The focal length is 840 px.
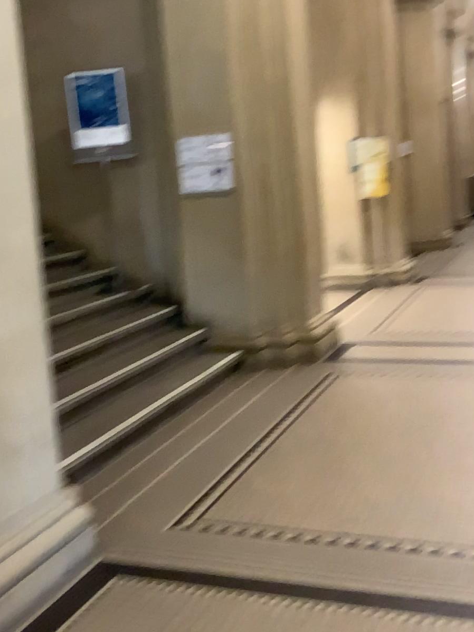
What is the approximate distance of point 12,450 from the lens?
3.11m

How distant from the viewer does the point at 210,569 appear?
10.9ft

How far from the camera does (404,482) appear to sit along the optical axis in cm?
403

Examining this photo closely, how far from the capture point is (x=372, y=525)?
3.60 metres

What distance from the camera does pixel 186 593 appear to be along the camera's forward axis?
10.3 feet

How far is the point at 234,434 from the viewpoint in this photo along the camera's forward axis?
15.8 ft

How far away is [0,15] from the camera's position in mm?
2984

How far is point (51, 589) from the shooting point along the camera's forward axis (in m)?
3.15

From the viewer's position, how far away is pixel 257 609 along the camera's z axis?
300 cm
